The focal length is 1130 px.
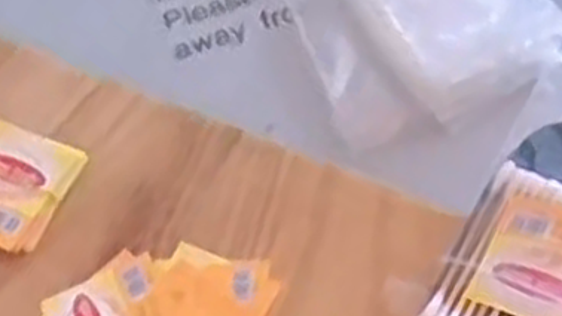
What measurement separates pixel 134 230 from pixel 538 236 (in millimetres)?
148

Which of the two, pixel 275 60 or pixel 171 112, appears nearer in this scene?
pixel 171 112

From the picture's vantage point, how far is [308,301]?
39.8 centimetres

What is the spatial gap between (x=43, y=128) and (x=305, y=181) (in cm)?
10.7

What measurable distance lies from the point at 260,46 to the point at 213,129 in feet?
0.329

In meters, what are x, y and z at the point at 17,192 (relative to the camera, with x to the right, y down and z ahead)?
(-0.098, 0.013, 0.424)

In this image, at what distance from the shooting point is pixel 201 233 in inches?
16.44

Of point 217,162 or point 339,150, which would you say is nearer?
point 217,162

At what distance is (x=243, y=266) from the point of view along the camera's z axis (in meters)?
0.407

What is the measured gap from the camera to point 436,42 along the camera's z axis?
495mm

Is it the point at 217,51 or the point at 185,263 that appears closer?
the point at 185,263

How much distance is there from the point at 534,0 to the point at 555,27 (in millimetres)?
18

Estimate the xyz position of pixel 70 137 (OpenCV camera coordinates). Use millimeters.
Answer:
(-82, -8, 443)

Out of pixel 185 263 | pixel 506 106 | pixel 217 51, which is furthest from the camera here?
pixel 217 51

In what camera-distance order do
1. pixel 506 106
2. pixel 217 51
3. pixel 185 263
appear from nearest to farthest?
pixel 185 263, pixel 506 106, pixel 217 51

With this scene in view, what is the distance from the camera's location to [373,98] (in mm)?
497

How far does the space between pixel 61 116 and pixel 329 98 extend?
0.121 metres

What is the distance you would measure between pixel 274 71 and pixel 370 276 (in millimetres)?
150

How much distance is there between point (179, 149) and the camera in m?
0.435

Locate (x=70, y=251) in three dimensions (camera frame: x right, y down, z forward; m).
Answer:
(-0.078, 0.035, 0.418)

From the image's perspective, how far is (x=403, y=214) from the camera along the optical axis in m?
0.411

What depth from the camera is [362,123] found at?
497 millimetres

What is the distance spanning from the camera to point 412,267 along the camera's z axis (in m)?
0.394
